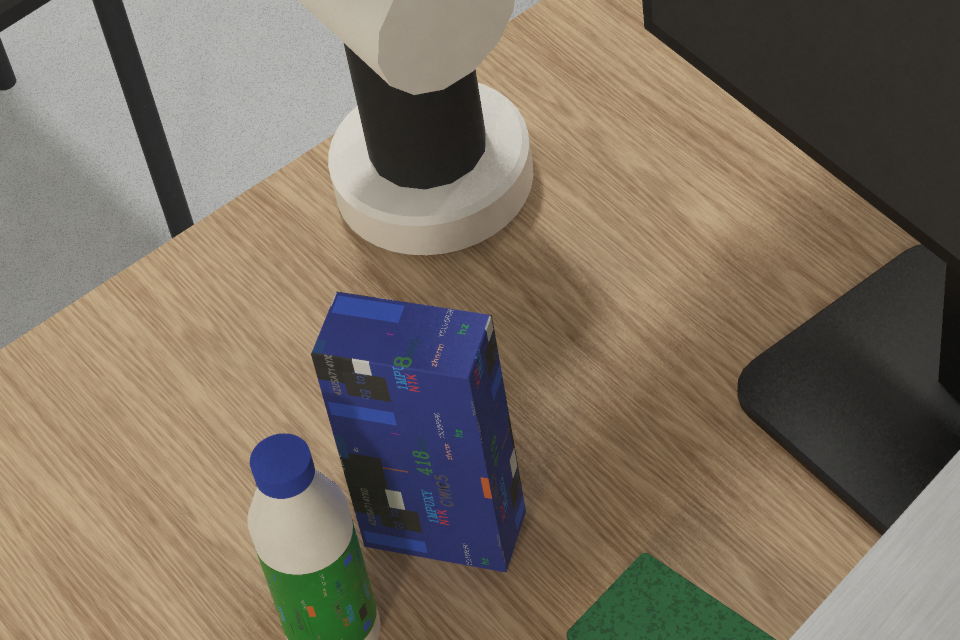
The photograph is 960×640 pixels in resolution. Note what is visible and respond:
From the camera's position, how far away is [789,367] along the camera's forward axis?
4.247 feet

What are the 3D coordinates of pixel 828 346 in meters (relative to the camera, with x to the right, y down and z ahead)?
(0.199, 0.015, 1.301)

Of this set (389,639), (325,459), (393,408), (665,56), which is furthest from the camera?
(665,56)

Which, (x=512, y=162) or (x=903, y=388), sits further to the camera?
(x=512, y=162)

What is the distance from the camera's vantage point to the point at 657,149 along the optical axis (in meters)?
1.424

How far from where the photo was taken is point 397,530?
1.238 m

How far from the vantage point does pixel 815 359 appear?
129.6cm

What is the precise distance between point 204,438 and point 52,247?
128.3 centimetres

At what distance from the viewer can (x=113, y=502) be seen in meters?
1.301

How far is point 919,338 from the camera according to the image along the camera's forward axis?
51.06 inches

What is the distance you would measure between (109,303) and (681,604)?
424 mm

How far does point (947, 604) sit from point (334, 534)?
1.929 ft

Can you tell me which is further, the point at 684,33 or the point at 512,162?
the point at 512,162

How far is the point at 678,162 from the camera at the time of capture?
4.644ft

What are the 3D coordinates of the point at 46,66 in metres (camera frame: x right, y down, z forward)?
(-0.521, -0.305, 2.742)

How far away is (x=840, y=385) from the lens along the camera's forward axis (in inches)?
50.50

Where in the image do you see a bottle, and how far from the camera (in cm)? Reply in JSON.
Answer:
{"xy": [308, 546], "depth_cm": 112.7}

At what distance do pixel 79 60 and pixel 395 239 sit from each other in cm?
145.2
